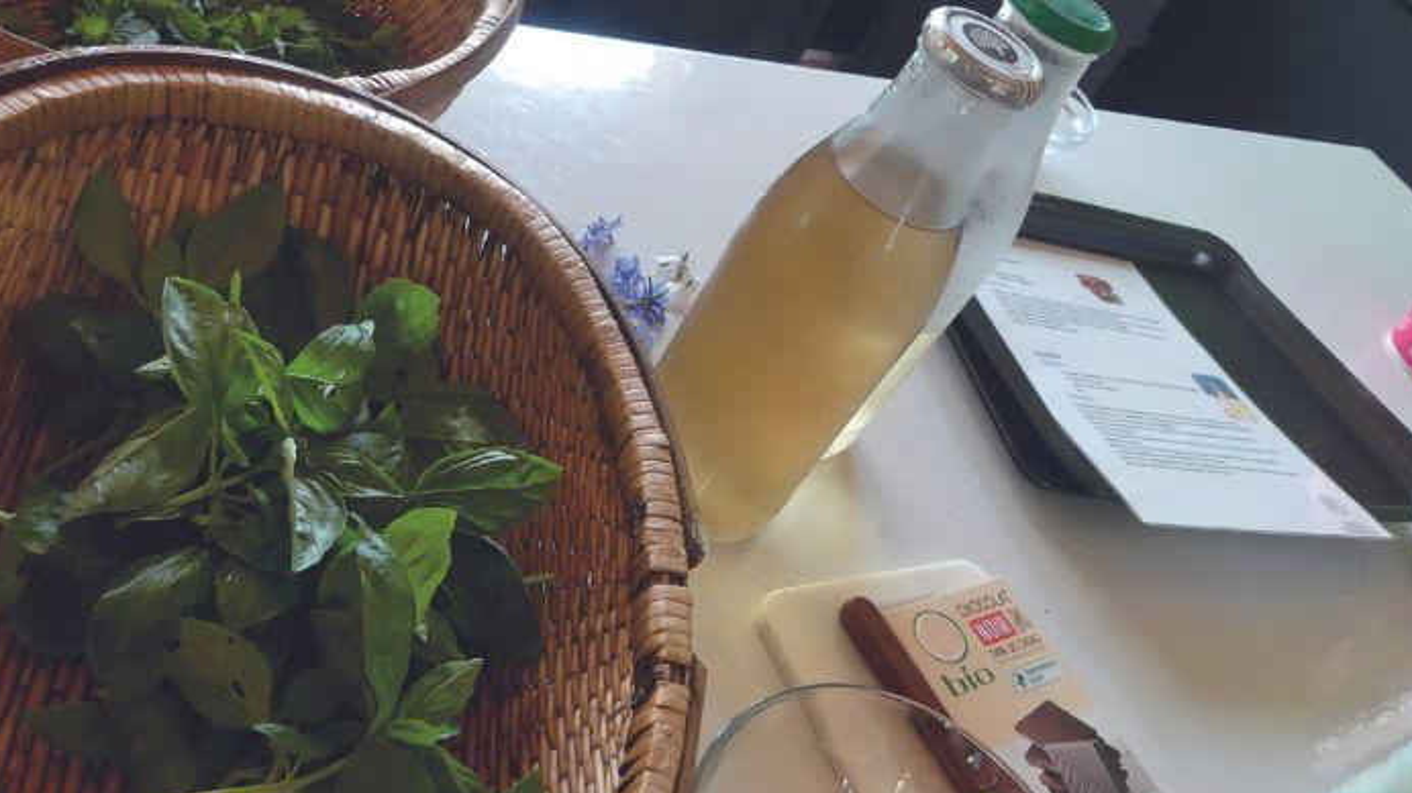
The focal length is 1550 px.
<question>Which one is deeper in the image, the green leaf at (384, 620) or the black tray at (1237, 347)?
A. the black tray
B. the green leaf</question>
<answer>A. the black tray</answer>
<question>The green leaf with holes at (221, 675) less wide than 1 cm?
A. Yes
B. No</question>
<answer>B. No</answer>
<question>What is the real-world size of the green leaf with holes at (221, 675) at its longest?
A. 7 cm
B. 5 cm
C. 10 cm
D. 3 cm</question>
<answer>B. 5 cm</answer>
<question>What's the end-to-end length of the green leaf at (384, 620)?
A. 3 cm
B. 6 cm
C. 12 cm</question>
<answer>B. 6 cm</answer>
